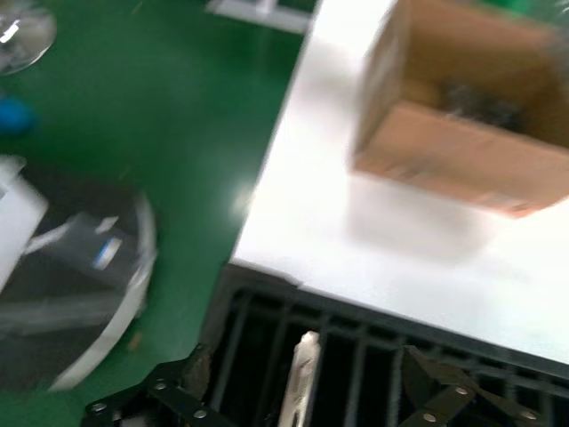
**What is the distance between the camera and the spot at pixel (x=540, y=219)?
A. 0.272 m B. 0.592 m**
B

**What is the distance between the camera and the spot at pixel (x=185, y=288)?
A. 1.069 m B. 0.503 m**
A

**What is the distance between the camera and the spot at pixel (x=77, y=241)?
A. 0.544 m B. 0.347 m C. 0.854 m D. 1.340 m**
C

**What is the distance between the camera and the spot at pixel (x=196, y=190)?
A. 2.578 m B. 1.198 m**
B

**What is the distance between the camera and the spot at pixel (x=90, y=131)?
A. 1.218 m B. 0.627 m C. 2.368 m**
A

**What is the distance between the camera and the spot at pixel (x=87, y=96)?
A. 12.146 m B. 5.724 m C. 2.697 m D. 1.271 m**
D

